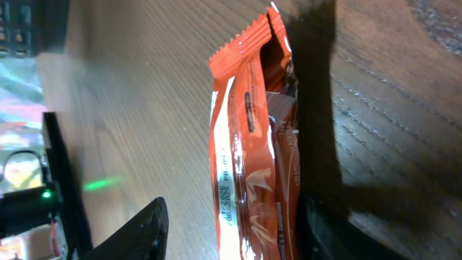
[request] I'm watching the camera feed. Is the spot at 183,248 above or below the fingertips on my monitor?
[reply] below
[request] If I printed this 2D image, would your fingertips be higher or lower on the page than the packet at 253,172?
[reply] lower
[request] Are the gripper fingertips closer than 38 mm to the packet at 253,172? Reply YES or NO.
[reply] YES
